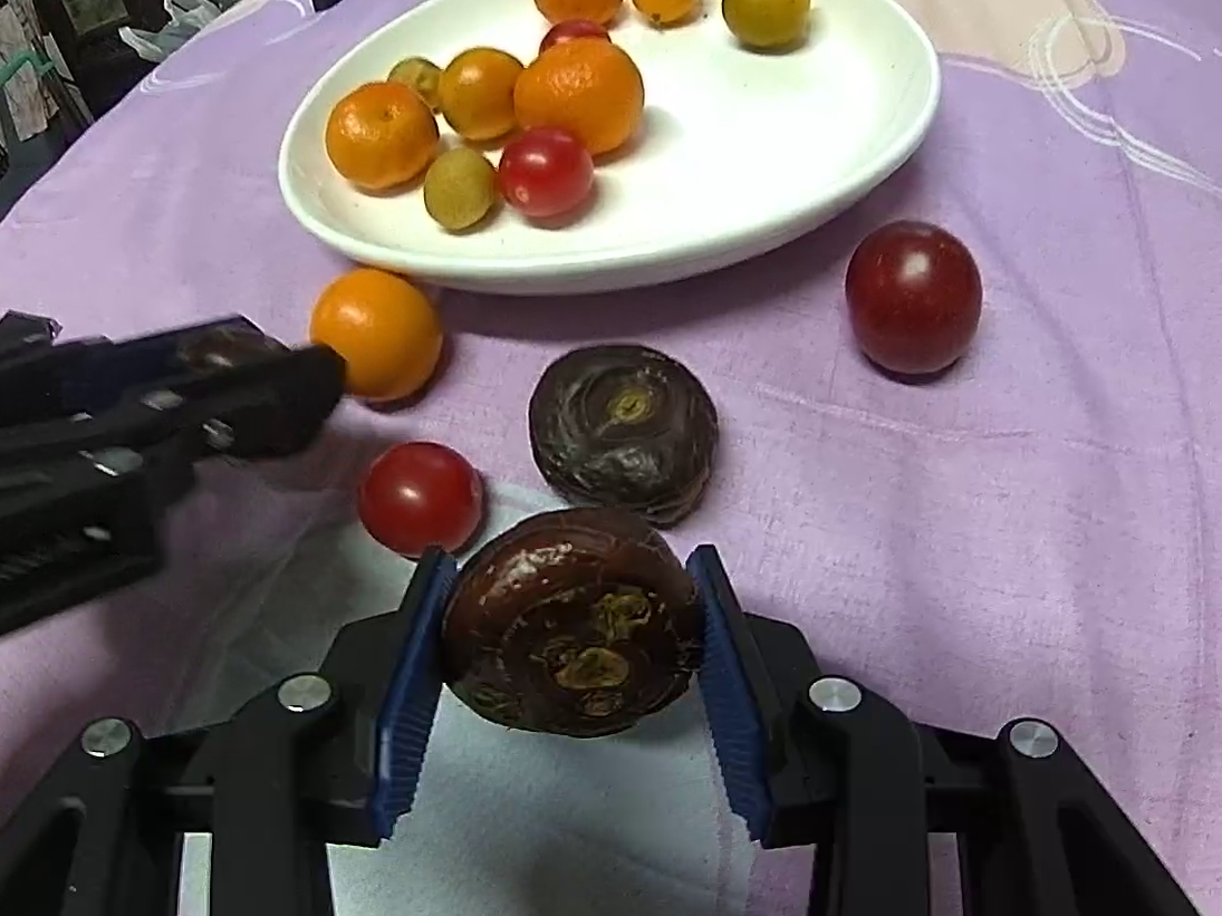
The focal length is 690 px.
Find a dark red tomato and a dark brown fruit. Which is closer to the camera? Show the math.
Dark red tomato: pixel (422, 493), depth ≈ 15.5 cm
Dark brown fruit: pixel (570, 618), depth ≈ 9.6 cm
Comparison: 9.6 < 15.5
Answer: dark brown fruit
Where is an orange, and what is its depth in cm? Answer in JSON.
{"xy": [373, 317], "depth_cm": 17.7}
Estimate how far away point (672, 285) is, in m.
0.203
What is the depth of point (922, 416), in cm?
16.3
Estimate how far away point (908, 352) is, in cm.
15.9
